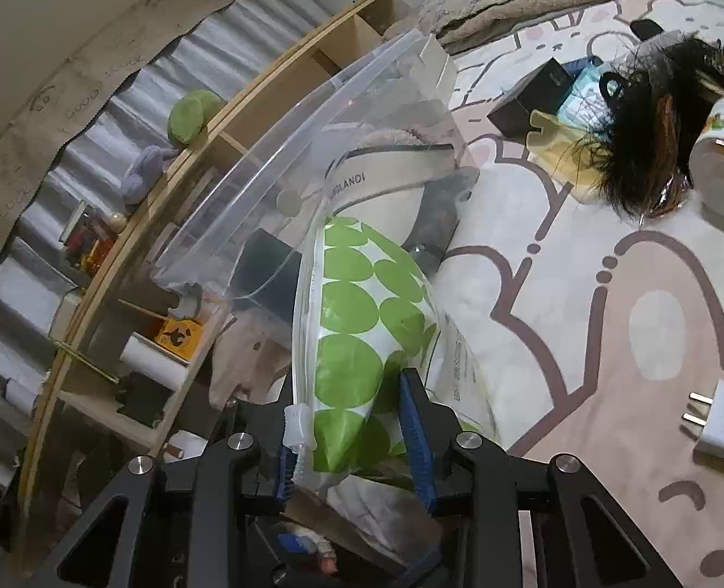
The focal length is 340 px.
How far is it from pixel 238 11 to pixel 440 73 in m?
0.952

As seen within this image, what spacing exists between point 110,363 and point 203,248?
79.5 centimetres

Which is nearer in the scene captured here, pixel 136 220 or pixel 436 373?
pixel 436 373

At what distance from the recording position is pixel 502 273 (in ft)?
0.941

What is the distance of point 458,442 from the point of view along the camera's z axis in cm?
7.1

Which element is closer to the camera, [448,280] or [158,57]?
[448,280]

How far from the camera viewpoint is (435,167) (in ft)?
1.253

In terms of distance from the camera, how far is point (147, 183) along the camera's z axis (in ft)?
1.856

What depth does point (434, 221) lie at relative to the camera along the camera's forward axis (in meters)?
0.356

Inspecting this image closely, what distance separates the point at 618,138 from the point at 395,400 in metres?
0.282

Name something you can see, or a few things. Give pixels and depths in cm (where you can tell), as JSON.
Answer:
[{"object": "patterned bedspread", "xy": [622, 255], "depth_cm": 20.2}, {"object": "black box", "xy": [535, 96], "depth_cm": 31.3}, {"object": "wooden shelf", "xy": [130, 298]}]

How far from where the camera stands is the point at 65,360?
1.590 ft

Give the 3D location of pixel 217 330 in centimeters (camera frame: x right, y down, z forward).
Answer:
(-31.0, 7.9, 67.8)

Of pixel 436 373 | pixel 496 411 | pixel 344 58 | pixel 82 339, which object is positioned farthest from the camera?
pixel 344 58

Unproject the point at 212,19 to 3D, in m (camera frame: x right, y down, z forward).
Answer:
(-0.552, -1.033, 0.855)

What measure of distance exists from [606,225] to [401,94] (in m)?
0.235

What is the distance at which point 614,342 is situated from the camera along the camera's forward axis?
176mm

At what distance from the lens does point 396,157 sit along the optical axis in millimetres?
365
